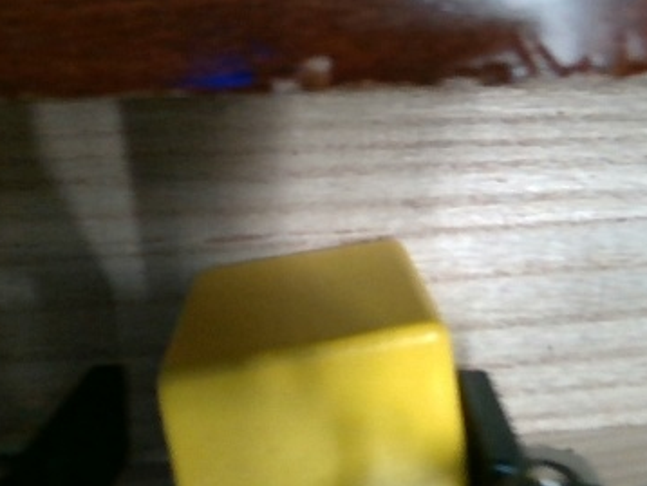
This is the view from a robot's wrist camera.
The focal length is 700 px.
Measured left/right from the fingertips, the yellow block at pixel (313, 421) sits 0.6cm right.
